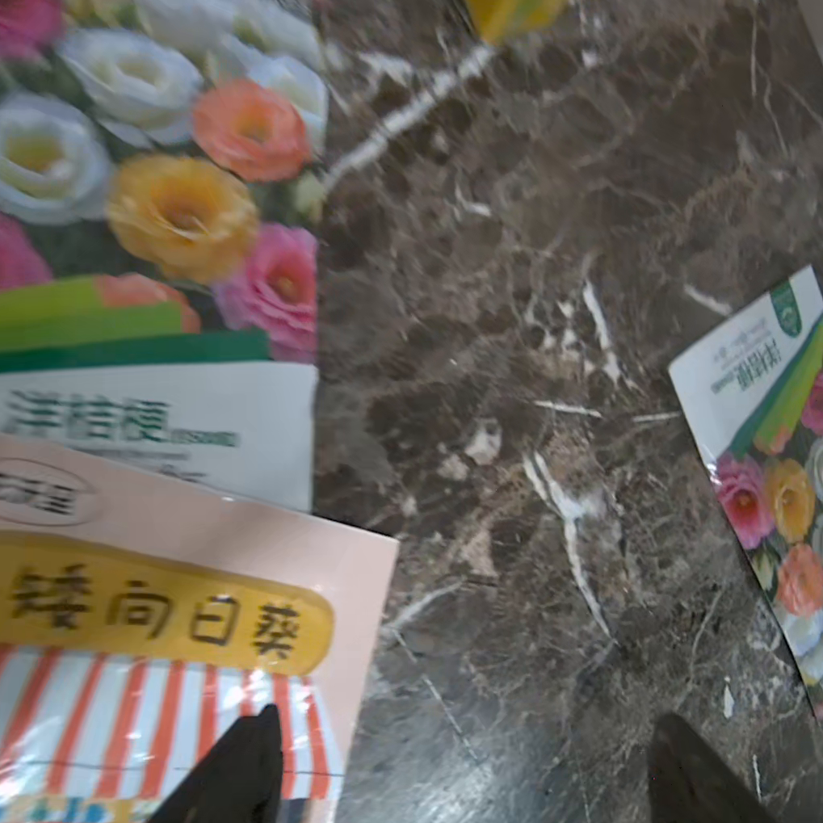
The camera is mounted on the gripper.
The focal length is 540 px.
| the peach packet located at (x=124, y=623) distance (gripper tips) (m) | 0.095 |
